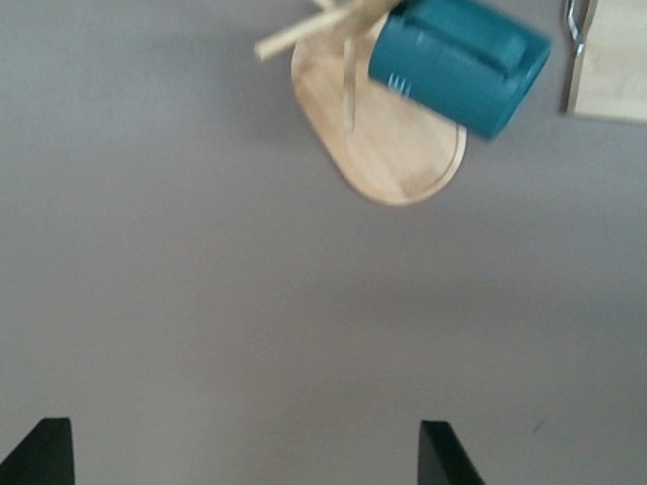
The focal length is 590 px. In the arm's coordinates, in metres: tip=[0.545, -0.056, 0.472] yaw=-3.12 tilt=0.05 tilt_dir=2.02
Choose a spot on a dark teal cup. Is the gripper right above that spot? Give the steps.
Dark teal cup: pixel (456, 56)
Spot straight below the gripper: (264, 233)
Error right in the image ≈ 0.124 m
Error up in the image ≈ 0.140 m
Image right, in the arm's axes = (cos(yaw), sin(yaw)) = (cos(-3.12), sin(-3.12)) = (-1.000, -0.022)
Image up, in the arm's axes = (-sin(yaw), cos(yaw)) = (0.022, -1.000)
Move = error right · image right + error up · image up = 0.124 · (-1.000, -0.022) + 0.140 · (0.022, -1.000) = (-0.121, -0.143) m
Target = tip + move = (0.545, -0.056) + (-0.121, -0.143) = (0.424, -0.199) m
Length of the move = √((-0.121)² + (-0.143)²) = 0.187 m
Lined up (within 0.02 m)? 0.187 ≥ 0.02, so no
